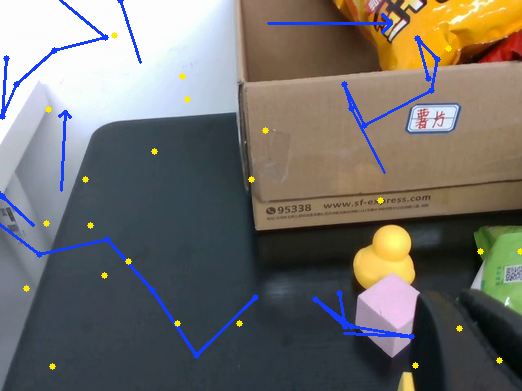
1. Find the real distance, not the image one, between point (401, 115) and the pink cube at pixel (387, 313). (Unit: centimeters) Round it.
14
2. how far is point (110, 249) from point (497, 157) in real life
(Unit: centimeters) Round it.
33
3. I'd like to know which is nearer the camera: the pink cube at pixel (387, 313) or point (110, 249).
pink cube at pixel (387, 313)
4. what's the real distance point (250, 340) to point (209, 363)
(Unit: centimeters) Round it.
3
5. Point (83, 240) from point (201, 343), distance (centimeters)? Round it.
16
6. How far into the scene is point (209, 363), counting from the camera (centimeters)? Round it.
35
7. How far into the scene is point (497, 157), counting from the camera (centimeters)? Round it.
40
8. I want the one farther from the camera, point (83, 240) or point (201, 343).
point (83, 240)
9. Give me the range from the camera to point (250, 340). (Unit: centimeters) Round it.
36
